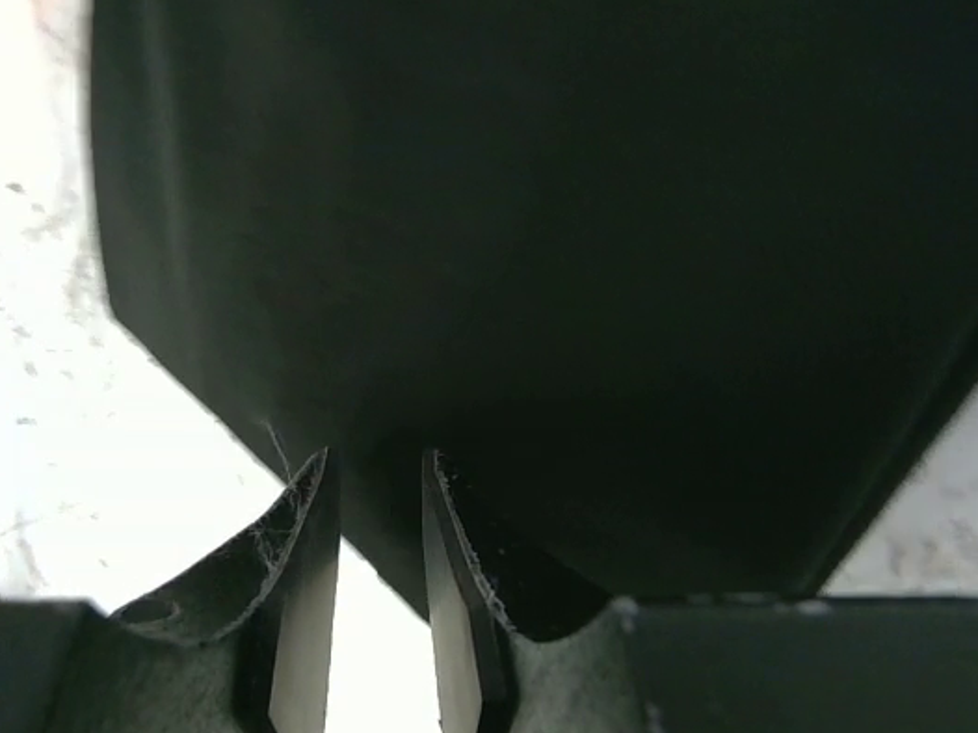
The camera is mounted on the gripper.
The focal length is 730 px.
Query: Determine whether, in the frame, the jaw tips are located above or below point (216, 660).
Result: Above
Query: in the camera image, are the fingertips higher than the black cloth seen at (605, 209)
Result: No
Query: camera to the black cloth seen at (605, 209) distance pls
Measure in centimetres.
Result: 13.1 centimeters
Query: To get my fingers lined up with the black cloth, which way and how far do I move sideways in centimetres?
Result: Right 4.1 centimeters
